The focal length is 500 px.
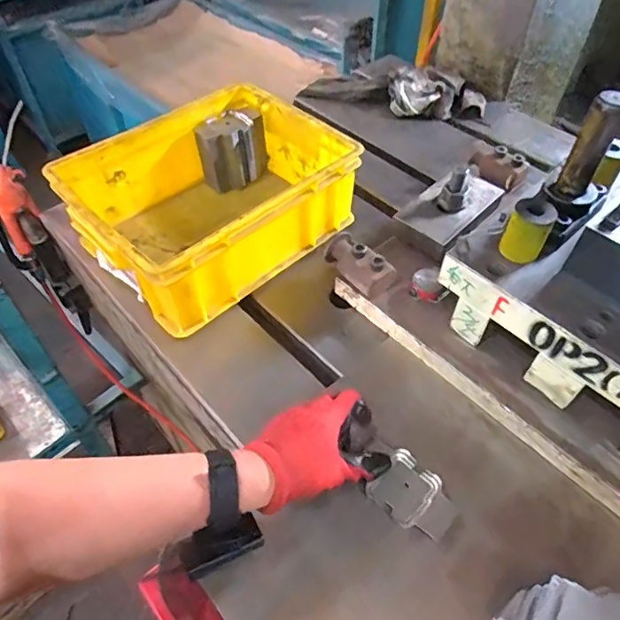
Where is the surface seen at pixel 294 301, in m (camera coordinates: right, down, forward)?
(-0.021, -0.011, 0.671)

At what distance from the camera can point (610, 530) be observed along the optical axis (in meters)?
0.475

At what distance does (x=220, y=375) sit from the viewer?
63.8 centimetres

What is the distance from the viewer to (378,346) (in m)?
0.637

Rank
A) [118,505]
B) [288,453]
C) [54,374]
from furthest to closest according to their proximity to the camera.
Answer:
[54,374] > [288,453] > [118,505]

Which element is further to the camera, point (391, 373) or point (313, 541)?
point (391, 373)

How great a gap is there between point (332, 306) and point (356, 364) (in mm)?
88

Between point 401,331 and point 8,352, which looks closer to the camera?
point 401,331

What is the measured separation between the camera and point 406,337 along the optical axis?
0.611 m

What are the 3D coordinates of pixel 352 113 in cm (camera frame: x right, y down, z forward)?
(9.3, -42.6, 107.7)

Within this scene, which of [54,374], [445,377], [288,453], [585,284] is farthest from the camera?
[54,374]

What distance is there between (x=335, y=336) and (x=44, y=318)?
1341 mm

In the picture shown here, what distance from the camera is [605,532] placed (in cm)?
47.4

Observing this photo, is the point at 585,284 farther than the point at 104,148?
No

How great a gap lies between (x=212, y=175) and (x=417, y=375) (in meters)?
0.472

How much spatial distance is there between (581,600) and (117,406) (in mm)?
960

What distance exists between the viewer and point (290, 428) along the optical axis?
45.9cm

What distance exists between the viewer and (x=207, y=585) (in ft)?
1.462

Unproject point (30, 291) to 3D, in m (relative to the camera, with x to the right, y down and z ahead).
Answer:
(-0.872, -0.057, 1.547)

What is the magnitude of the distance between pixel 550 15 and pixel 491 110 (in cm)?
27.8

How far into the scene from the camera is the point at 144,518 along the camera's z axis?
368 mm

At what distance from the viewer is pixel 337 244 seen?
2.179 ft

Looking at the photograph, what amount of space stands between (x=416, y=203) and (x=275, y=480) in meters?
0.446
